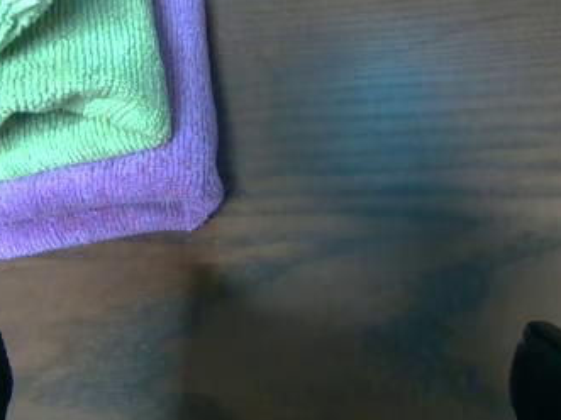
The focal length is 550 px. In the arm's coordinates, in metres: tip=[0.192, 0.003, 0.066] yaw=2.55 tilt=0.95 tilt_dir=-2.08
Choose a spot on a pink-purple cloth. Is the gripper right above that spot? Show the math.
Pink-purple cloth: at (149, 190)
Going straight down, the gripper lands at: (274, 391)
Offset right in the picture: about -0.036 m
Offset up in the picture: about 0.055 m
Picture right, in the arm's axes = (cos(yaw), sin(yaw)) = (cos(2.55), sin(2.55)) = (-0.830, 0.558)
Picture up, in the arm's axes = (-sin(yaw), cos(yaw)) = (-0.558, -0.830)
Move = offset right * picture right + offset up * picture up = -0.036 * (-0.830, 0.558) + 0.055 * (-0.558, -0.830) = (-0.001, -0.066) m
Target = tip + move = (0.192, 0.003) + (-0.001, -0.066) = (0.191, -0.063) m
Length of the move = sqrt((-0.001)^2 + (-0.066)^2) = 0.066 m
Lined up (within 0.02 m)? 0.066 >= 0.02, so no
